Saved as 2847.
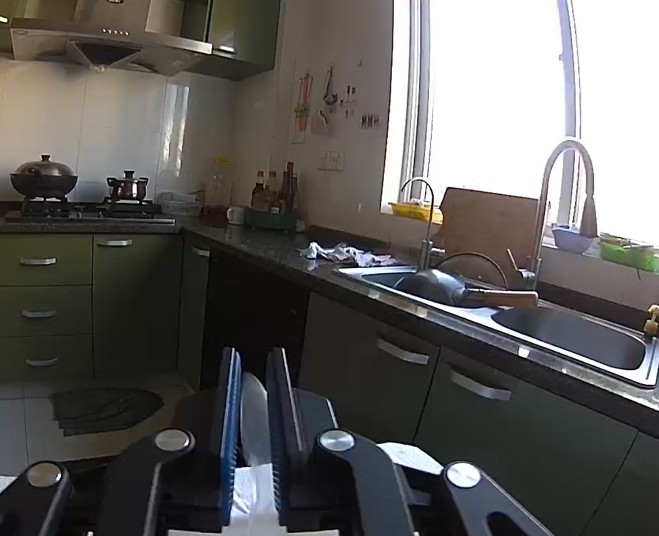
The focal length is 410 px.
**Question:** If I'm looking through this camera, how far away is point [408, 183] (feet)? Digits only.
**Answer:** 4.9

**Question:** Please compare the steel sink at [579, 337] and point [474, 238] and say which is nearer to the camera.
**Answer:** steel sink at [579, 337]

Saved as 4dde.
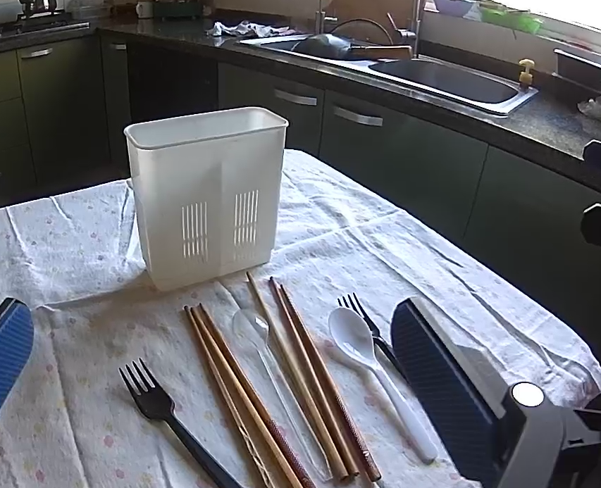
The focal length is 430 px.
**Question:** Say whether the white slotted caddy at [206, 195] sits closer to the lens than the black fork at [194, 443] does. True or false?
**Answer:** false

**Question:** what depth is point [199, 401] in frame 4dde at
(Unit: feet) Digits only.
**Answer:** 1.0

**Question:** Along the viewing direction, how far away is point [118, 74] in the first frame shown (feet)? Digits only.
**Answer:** 5.8

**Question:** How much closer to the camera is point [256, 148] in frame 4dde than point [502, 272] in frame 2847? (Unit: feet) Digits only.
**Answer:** 2.2

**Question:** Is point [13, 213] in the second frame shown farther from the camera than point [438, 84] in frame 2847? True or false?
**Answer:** false

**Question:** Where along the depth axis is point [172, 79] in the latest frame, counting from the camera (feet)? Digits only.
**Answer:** 4.4

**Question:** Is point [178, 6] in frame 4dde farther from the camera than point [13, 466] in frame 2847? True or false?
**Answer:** true

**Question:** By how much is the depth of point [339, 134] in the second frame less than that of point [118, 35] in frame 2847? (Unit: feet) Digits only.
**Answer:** 1.3

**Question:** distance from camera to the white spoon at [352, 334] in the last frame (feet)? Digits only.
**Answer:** 1.3

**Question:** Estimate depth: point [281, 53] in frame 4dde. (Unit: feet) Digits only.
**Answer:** 3.5

